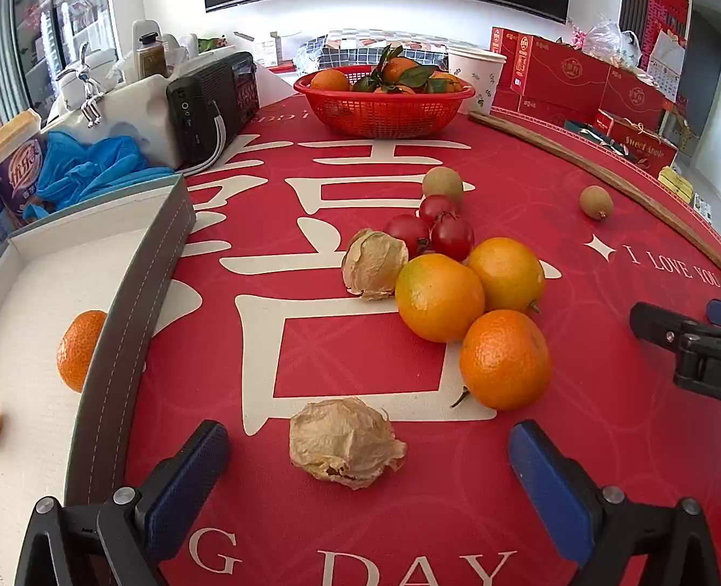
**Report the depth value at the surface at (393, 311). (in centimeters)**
14.6 cm.

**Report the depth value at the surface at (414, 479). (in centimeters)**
9.8 cm.

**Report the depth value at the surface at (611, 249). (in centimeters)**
18.1 cm.

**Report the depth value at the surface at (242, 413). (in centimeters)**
11.5 cm.

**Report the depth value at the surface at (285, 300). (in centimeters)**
15.2 cm.

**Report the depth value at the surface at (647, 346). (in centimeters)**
12.9 cm.

